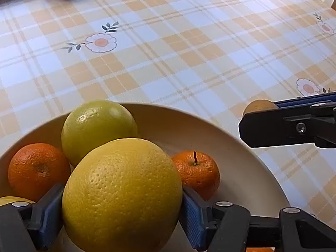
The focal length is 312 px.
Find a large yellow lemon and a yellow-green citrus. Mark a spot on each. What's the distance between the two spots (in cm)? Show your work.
Large yellow lemon: pixel (123, 201), depth ≈ 10.7 cm
Yellow-green citrus: pixel (100, 129), depth ≈ 17.5 cm
Difference in the image plane ≈ 2.6 cm
Depth difference = 17.5 - 10.7 = 6.8 cm
Distance = sqrt(difference in the image plane^2 + depth difference^2) = sqrt(2.6^2 + 6.8^2) = 7.3 cm
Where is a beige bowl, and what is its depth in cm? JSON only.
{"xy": [241, 175], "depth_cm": 19.8}
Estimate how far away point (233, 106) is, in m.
0.259
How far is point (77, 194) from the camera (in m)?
0.114
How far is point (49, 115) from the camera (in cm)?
23.9
